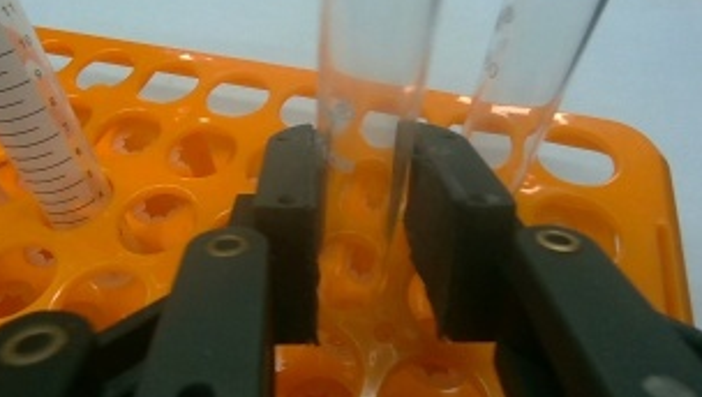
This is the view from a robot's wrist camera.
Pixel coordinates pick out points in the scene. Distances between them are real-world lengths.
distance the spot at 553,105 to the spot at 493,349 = 5 centimeters
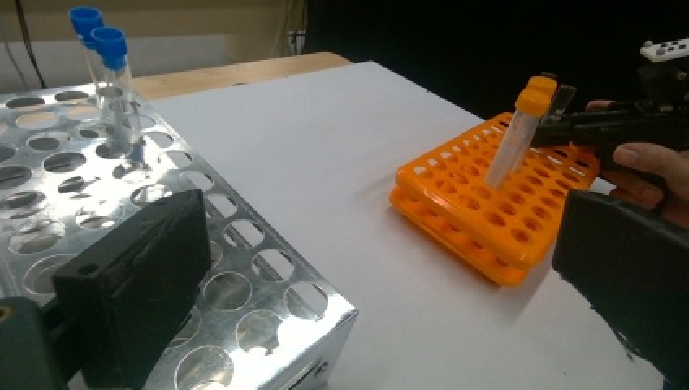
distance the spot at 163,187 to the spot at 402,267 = 18 centimeters
